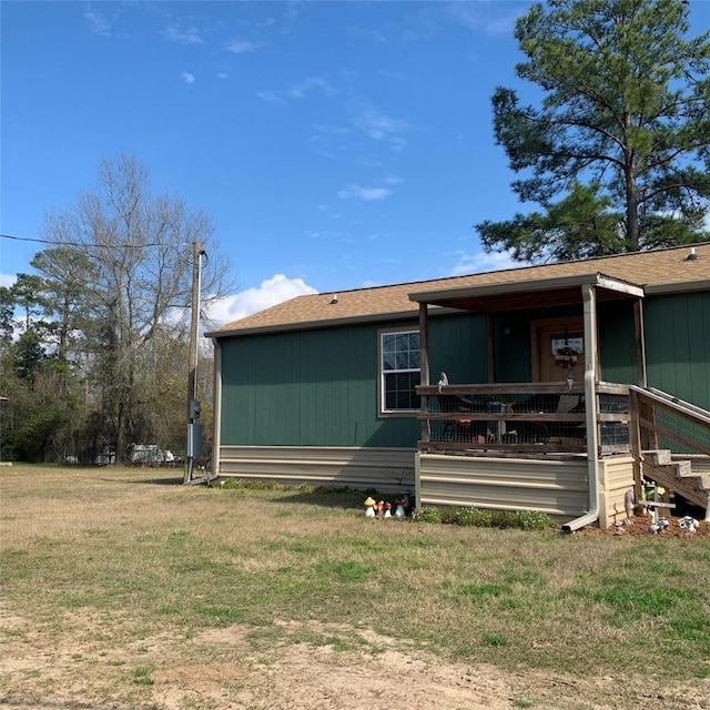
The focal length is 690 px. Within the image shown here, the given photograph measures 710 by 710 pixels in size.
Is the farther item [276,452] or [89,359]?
[89,359]

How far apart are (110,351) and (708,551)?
2066cm

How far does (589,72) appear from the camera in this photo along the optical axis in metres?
17.8

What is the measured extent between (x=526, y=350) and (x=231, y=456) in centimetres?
609

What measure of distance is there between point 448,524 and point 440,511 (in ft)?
0.96

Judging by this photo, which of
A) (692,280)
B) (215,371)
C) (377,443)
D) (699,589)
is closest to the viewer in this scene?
(699,589)

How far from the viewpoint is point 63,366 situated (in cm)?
3042

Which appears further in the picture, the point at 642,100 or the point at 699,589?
the point at 642,100

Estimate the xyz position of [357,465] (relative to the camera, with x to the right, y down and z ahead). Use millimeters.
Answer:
(46, 1848, 11539)

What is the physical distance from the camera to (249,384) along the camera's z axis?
43.3 ft

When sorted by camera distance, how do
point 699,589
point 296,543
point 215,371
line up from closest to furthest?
point 699,589 → point 296,543 → point 215,371

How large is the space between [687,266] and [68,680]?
29.4 ft

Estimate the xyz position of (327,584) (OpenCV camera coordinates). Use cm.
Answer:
(-21, 178, 536)

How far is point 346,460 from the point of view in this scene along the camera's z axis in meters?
11.7

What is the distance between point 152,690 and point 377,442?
8193mm

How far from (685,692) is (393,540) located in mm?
4041

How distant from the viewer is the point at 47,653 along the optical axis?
386cm

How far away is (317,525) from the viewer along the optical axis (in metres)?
8.12

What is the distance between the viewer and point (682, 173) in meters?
18.3

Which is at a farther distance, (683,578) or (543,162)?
(543,162)

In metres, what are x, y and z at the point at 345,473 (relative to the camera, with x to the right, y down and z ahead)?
(-0.16, 2.00, 11.66)

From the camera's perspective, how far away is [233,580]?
5.50 meters

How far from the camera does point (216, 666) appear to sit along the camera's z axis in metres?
3.63
